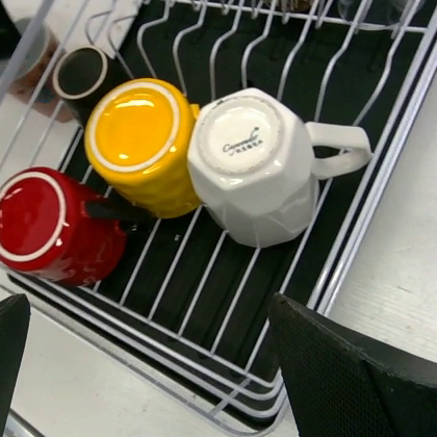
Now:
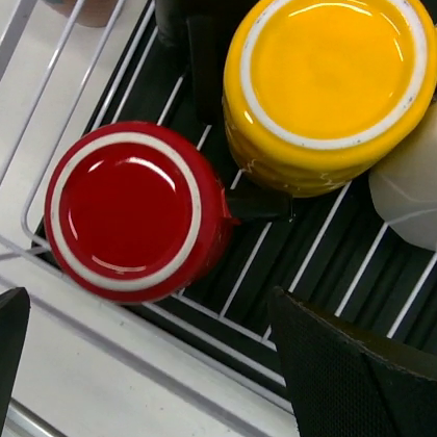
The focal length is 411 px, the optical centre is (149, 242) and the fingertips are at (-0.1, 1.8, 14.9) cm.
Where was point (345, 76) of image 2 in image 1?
[143, 134]
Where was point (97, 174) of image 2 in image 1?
[14, 196]
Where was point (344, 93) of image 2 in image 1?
[142, 142]
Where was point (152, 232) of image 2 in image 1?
[41, 226]
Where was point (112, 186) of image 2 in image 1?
[22, 203]
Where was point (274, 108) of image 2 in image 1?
[107, 154]
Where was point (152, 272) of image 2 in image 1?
[39, 248]
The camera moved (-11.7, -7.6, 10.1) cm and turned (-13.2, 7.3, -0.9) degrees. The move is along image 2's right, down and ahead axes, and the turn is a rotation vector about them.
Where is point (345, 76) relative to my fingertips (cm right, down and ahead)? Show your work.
Match in image 1: (143, 134)
Lens distortion: small
With the camera's turn undone = (143, 134) rotated by (13.2, -7.3, 0.9) degrees = (90, 22)
Parallax in x = 90 - 345 = -255 px
Pixels from centre = 90 - 149 = -59 px
Depth = (focal length * move right - pixels from centre * move ahead) / parallax = (411 * (-11.7) - (-59) * 10.1) / (-255) = (-4808.7 - (-595.9)) / (-255) = -4212.8 / (-255) = 16.5 cm
Right of the camera ≈ 8.0 cm
Down from the camera ≈ -6.8 cm
From the fingertips = (right, down, depth) - fingertips = (8.0, -6.8, 16.5) - (-0.1, 1.8, 14.9) = (8.1, -8.6, 1.6) cm
If I closed now, would that point be between the fingertips? no
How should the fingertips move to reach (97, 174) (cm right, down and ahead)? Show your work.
Match in image 1: (14, 196)
Lens distortion: small
With the camera's turn undone = (14, 196) rotated by (13.2, -7.3, 0.9) degrees = (-55, 87)
Parallax in x = -55 - 97 = -152 px
Pixels from centre = -55 - 149 = -204 px
Depth = (focal length * move right - pixels from centre * move ahead) / parallax = (411 * (-11.7) - (-204) * 10.1) / (-152) = (-4808.7 - (-2060.4)) / (-152) = -2748.3 / (-152) = 18.1 cm
Right of the camera = (x - centre x) * depth / focal length = (97 - 149) * 18.1 / 411 = -2.3 cm
Down from the camera = (y - centre y) * depth / focal length = (174 - 242) * 18.1 / 411 = -3.0 cm
From the fingertips = (right, down, depth) - fingertips = (-2.3, -3.0, 18.1) - (-0.1, 1.8, 14.9) = (-2.2, -4.8, 3.2) cm
If I closed now, would that point be between the fingertips? no
